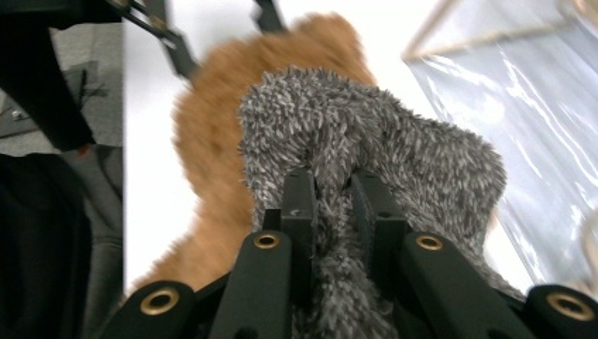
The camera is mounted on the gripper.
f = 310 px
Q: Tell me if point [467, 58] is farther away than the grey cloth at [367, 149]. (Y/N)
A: Y
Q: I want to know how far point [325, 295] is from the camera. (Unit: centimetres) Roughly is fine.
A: That's 8 centimetres.
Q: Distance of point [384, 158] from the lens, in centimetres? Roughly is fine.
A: Somewhere near 13 centimetres.
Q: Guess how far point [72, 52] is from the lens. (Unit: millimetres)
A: Close to 1376 millimetres.
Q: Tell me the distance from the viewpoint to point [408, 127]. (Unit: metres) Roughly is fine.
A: It's 0.14 metres away.
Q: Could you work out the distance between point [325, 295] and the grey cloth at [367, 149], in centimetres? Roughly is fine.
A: approx 7 centimetres
